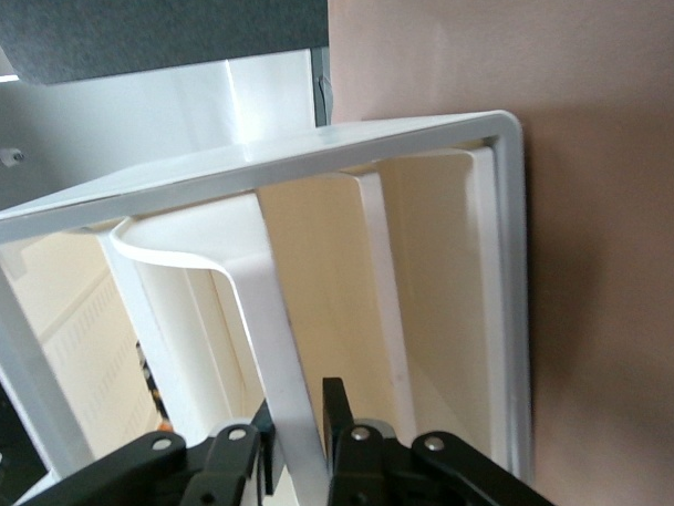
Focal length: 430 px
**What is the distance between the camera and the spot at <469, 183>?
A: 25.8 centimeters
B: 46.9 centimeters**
A

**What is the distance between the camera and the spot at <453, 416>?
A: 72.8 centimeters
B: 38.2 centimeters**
B

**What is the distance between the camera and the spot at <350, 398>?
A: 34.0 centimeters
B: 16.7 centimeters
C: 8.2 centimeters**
A

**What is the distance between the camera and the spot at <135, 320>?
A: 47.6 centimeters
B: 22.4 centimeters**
B

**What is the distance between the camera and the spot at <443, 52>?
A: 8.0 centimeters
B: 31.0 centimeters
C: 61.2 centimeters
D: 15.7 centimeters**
B

